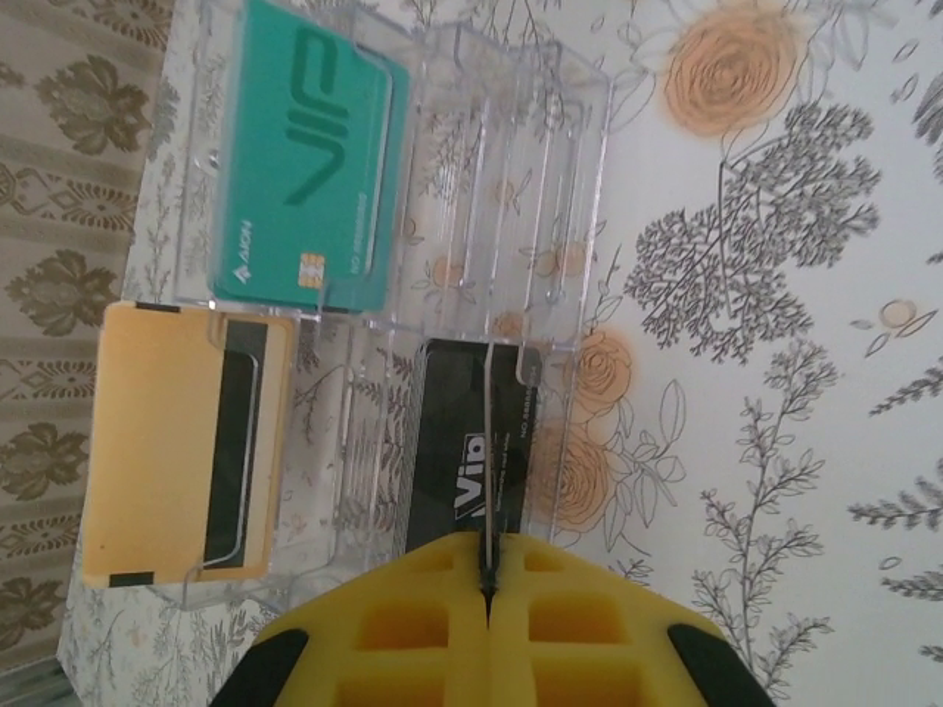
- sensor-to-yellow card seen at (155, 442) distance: 0.18 metres.
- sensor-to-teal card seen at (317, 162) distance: 0.19 metres.
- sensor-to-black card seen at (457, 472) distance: 0.19 metres.
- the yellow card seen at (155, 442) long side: 0.09 metres.
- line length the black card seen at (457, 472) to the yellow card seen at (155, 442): 0.10 metres.
